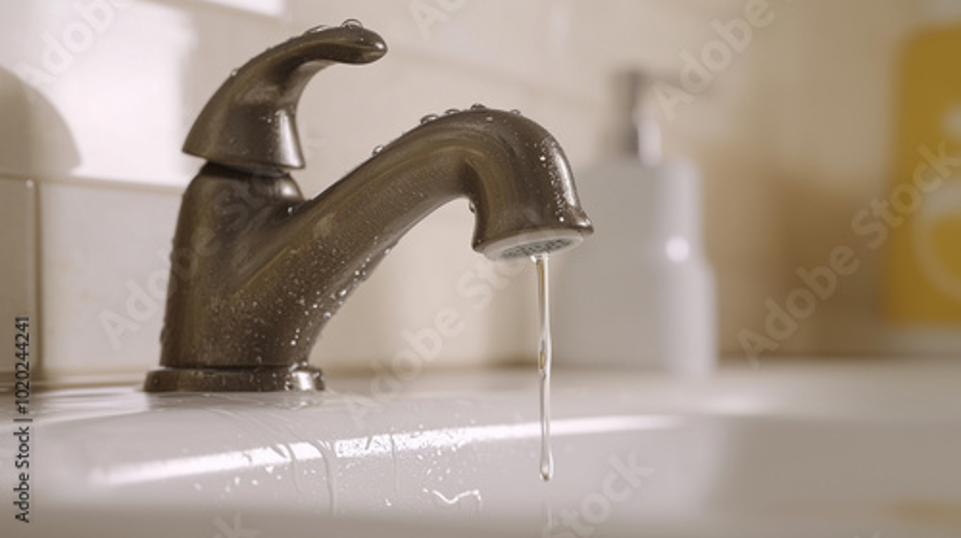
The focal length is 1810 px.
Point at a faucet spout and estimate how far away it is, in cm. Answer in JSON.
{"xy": [341, 237], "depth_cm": 57.3}
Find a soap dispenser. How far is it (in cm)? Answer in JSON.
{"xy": [639, 260], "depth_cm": 89.3}
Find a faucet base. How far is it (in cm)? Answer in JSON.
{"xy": [235, 379], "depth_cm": 59.2}
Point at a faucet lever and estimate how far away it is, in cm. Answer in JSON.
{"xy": [273, 98], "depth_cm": 58.0}
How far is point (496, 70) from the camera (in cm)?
87.7
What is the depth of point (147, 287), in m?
0.675
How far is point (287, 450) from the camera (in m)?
0.514
